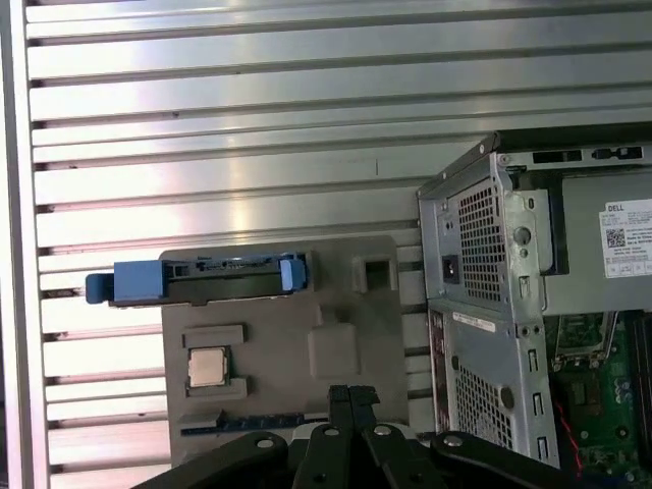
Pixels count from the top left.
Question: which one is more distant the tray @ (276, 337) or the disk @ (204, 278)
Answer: the tray

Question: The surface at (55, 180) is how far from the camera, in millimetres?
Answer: 378 millimetres

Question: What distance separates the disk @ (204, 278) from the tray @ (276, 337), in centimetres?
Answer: 16.1 centimetres

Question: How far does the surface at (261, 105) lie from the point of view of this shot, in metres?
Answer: 0.385 metres

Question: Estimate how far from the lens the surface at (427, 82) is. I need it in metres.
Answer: 0.389 metres

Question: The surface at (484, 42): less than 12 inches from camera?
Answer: no

